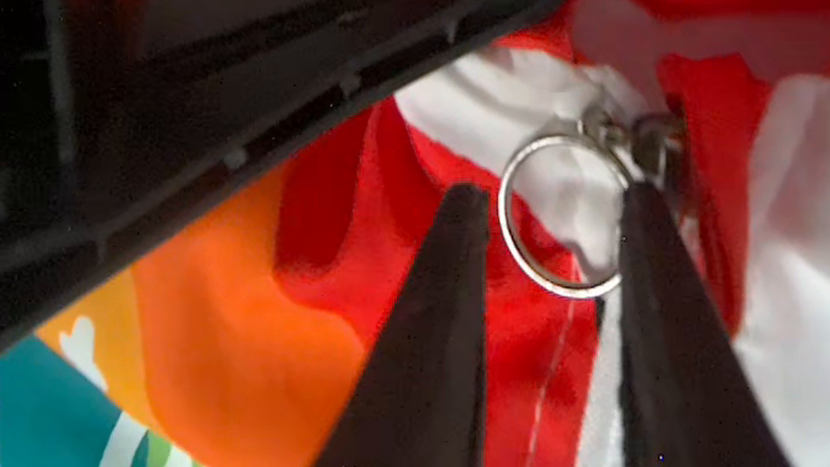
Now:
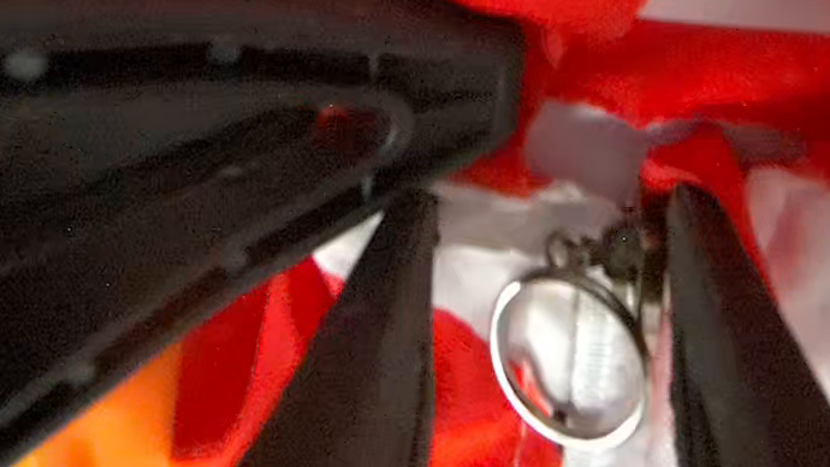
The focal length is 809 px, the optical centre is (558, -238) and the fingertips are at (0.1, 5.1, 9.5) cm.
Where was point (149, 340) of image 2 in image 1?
[282, 142]
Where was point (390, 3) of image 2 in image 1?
out of view
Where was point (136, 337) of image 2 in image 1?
[274, 137]
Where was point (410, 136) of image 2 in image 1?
out of view
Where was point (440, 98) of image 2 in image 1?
out of view
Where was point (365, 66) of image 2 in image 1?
out of view
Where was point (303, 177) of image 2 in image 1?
[403, 19]
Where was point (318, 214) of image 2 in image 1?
[412, 51]
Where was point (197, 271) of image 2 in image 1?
[323, 86]
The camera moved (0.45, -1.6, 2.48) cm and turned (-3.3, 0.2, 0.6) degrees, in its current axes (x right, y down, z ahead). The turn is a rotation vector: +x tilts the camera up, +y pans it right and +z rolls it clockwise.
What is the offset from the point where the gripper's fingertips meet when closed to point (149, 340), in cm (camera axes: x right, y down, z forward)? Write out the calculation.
In image 1: (282, 142)
Lens distortion: small
Corrected for the turn = (282, 142) rotated by (3.3, -0.2, -0.6) degrees = (289, 90)
Shift in y = 90 - 340 = -250 px
Pixels from centre = 90 - (-238) = 328 px
Depth = (focal length * move down - pixels from centre * move ahead) / shift = (809 * (-1.6) - 328 * 2.48) / (-250) = (-1294.4 - 813.44) / (-250) = -2107.84 / (-250) = 8.4 cm
Right of the camera ~ -4.3 cm
Down from the camera ~ 5.6 cm
Offset = (right, down, depth) - fingertips = (-4.3, 5.6, 8.4) - (0.1, 5.1, 9.5) = (-4.4, 0.5, -1.1) cm
Between the fingers? maybe
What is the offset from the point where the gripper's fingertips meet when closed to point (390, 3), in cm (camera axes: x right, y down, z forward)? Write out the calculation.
In image 1: out of view, so can't triangulate
Depth ~ 8.3 cm
Right of the camera ~ -1.7 cm
Down from the camera ~ 2.3 cm
Offset = (right, down, depth) - fingertips = (-1.7, 2.3, 8.3) - (0.1, 5.1, 9.5) = (-1.8, -2.8, -1.2) cm
Between the fingers? no
